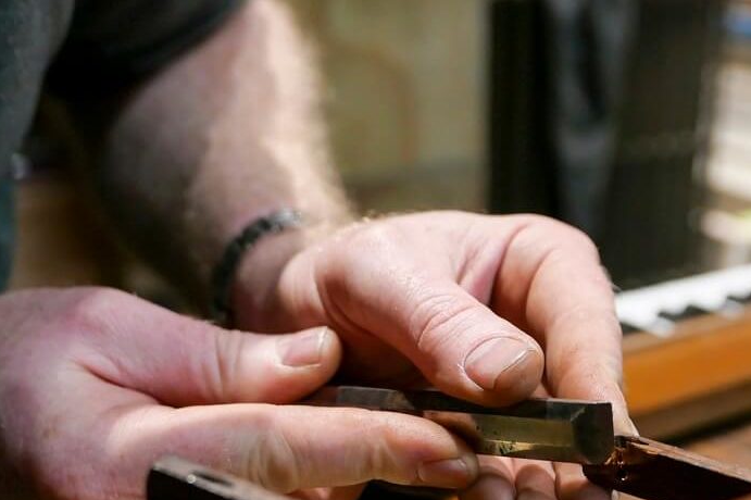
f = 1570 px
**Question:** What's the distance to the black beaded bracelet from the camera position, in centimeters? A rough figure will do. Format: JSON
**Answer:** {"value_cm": 56}

